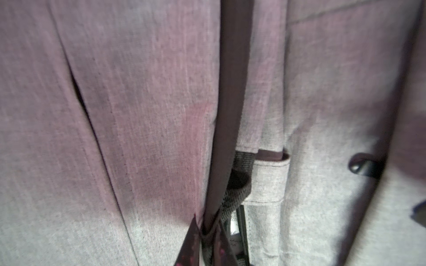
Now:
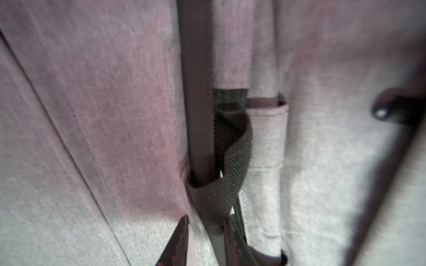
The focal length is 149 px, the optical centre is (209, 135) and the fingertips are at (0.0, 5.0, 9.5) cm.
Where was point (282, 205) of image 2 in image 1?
[282, 230]
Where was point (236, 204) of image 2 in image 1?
[242, 227]
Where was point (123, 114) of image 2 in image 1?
[165, 163]
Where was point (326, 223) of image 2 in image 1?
[317, 245]
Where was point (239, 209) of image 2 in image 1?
[245, 232]
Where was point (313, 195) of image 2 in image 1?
[307, 222]
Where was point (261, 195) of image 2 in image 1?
[266, 222]
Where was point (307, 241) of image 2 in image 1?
[301, 260]
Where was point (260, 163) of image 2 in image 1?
[267, 199]
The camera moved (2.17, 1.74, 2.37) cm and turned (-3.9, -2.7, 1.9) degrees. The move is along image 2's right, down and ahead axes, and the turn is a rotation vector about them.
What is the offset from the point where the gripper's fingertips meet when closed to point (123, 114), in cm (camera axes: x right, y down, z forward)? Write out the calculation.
In image 1: (165, 163)
Lens distortion: small
Corrected for the turn = (165, 163) rotated by (3.9, 2.7, -1.9) degrees = (174, 154)
Parallax in x = 174 - 123 = 51 px
Pixels from centre = 174 - 209 = -35 px
Depth = (focal length * move right - pixels from centre * move ahead) / parallax = (149 * 2.17 - (-35) * 2.37) / 51 = (323.33 - (-82.95)) / 51 = 406.28 / 51 = 8.0 cm
Right of the camera = (x - centre x) * depth / focal length = (123 - 209) * 8.0 / 149 = -4.6 cm
Down from the camera = (y - centre y) * depth / focal length = (114 - 135) * 8.0 / 149 = -1.1 cm
Offset = (right, down, depth) - fingertips = (-4.6, -1.1, 8.0) - (0.0, 5.0, 9.5) = (-4.6, -6.1, -1.5) cm
Is that point where the fingertips would close? no
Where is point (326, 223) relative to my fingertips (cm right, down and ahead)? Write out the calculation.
In image 1: (317, 245)
Lens distortion: small
Corrected for the turn = (317, 245) rotated by (3.9, 2.7, -1.9) degrees = (326, 230)
Parallax in y = 230 - 223 = 7 px, too small to triangulate
Estimated depth: about 9.3 cm
Right of the camera: about 7.4 cm
Down from the camera: about 5.1 cm
Offset = (right, down, depth) - fingertips = (7.4, 5.1, 9.3) - (0.0, 5.0, 9.5) = (7.4, 0.1, -0.2) cm
Is that point where the fingertips would close? no
